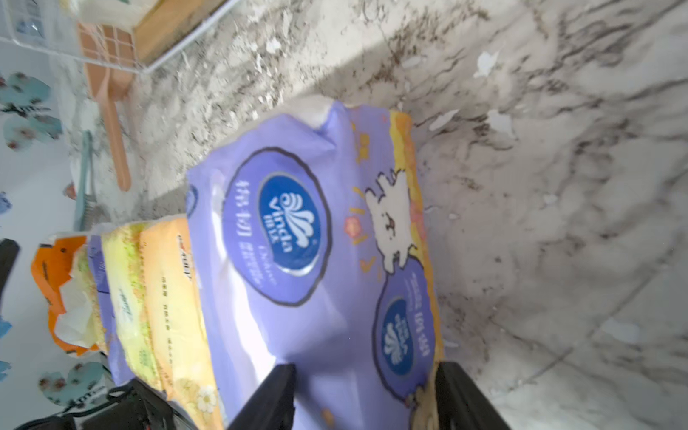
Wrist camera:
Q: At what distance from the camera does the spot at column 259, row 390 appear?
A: 0.078 meters.
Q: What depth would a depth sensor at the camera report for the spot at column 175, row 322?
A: 0.185 meters.
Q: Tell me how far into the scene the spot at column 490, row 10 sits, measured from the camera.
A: 0.095 meters.
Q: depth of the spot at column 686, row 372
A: 0.074 meters.
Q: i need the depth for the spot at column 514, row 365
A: 0.103 meters.
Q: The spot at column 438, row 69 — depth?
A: 0.108 meters.
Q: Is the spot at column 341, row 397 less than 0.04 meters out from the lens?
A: No.
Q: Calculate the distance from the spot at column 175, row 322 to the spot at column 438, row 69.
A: 0.199 meters.
